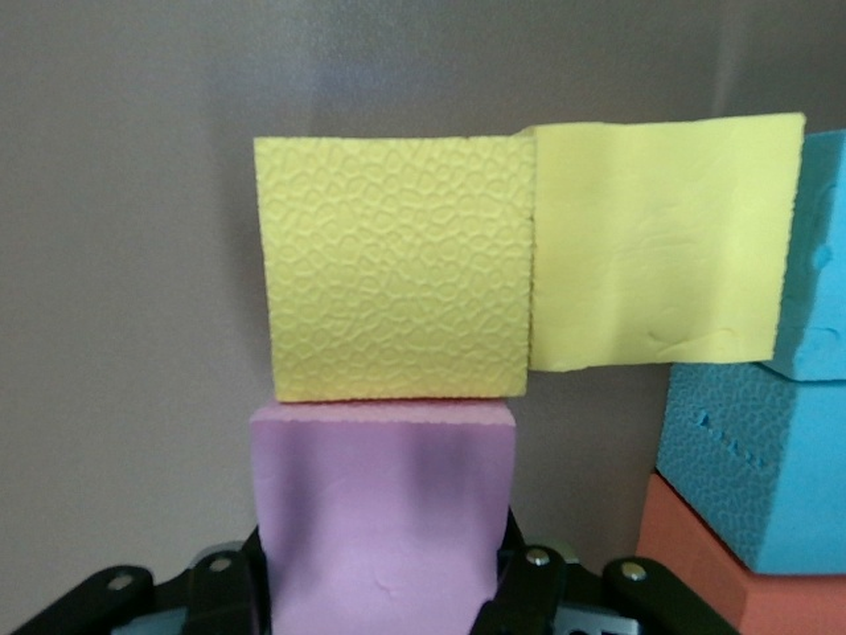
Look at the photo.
[request] From the camera's view, which side of the blue block @ <812, 324> should you push, right or left, to slide it away from the yellow block @ <662, 218>?
[reply] left
[request] For someone opposite the camera, to bring the yellow block @ <662, 218> closer to the pale pink block @ <384, 495>, should I say move it to your left or right?
[reply] right
[request] Which appears later when sweeping across the photo from left to right, the pale pink block @ <384, 495> or the orange block @ <762, 605>?
[reply] the orange block
[request] If the photo were mistakenly rotated 180 degrees and then flipped left-to-right, which side of centre would the orange block @ <762, 605> be on, right or left?
[reply] right
